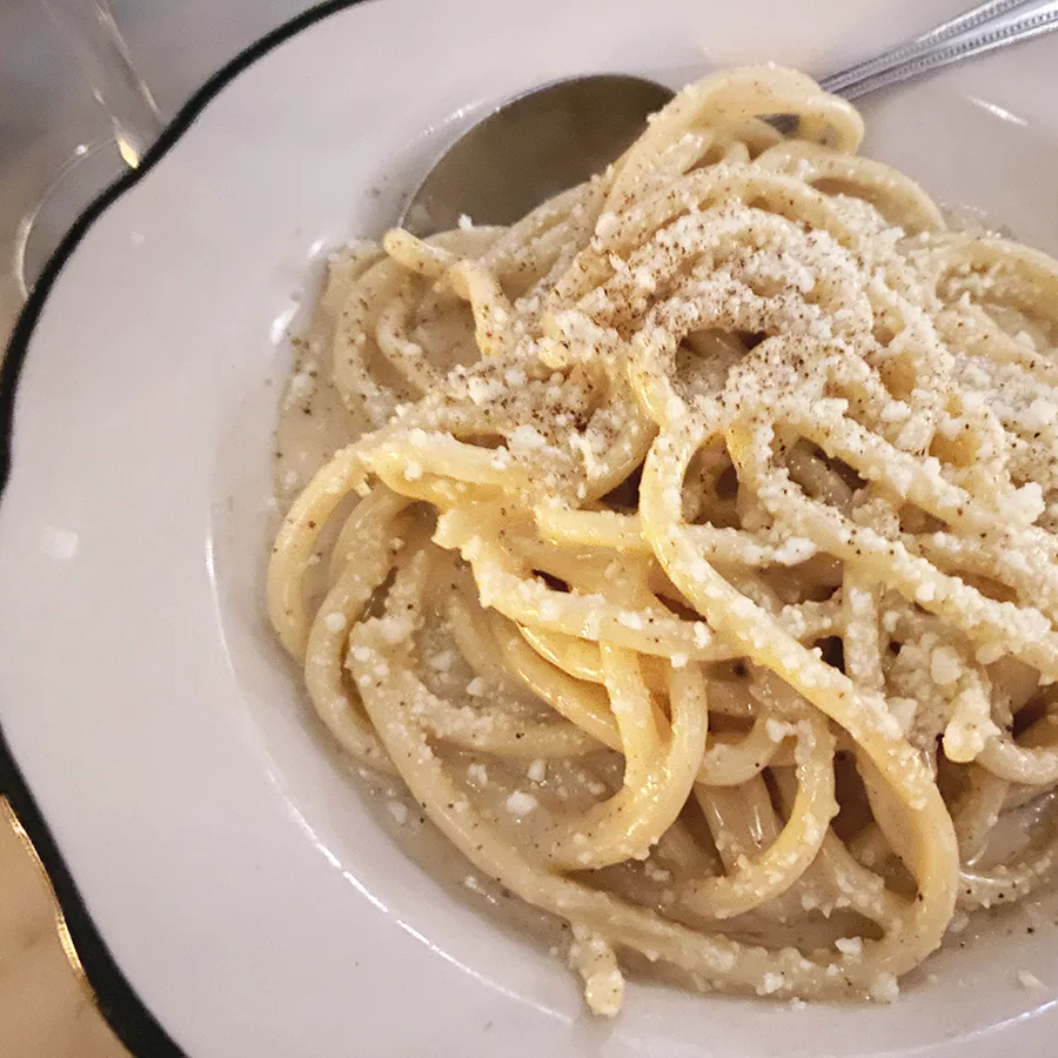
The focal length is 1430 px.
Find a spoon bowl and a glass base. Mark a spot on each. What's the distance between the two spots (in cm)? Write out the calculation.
Spoon bowl: pixel (533, 149), depth ≈ 26.7 cm
Glass base: pixel (62, 207), depth ≈ 29.4 cm
Difference in the image plane ≈ 9.9 cm
Depth difference = 29.4 − 26.7 = 2.7 cm
Straight-line distance = √(difference in the image plane² + depth difference²) = √(9.9² + 2.7²) = 10.3 cm
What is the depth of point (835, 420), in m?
0.215
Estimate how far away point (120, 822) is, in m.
0.196
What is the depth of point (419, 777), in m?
0.217
